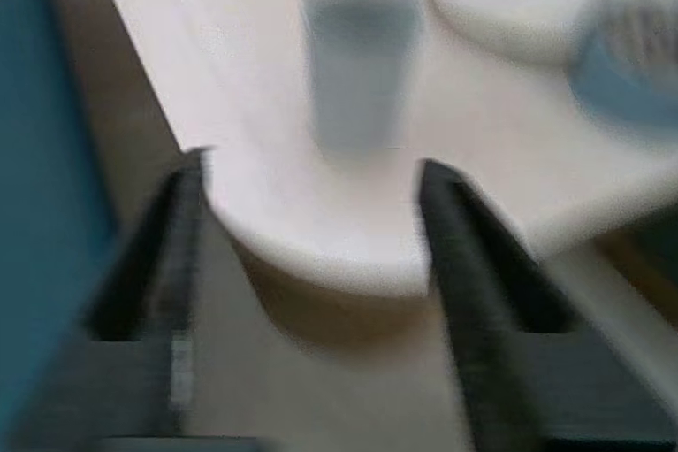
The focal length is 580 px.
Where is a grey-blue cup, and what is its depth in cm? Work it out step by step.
Location: (360, 8)
Edge pixels: (309, 68), (409, 60)
Apparent span = sqrt((409 - 309)**2 + (68 - 60)**2) = 100 px
Actual span ~ 6.2 cm
Depth = focal length * actual span / apparent span = 580 * 6.2 / 100 = 36.0 cm
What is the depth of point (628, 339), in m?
1.139
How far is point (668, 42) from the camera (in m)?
0.428
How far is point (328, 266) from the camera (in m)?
0.368
